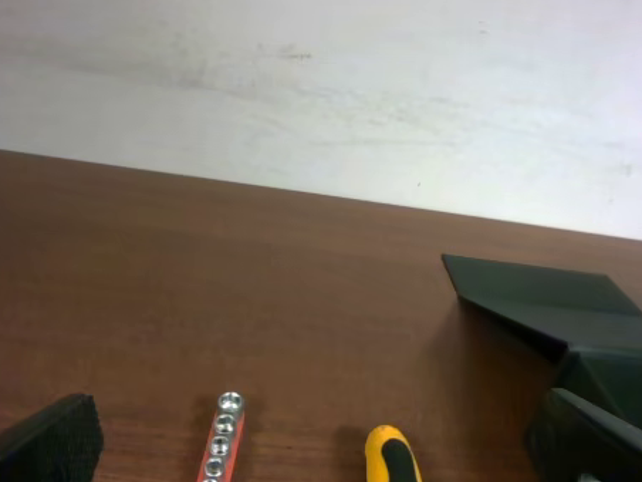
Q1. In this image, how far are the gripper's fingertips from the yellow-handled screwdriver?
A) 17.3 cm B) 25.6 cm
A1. A

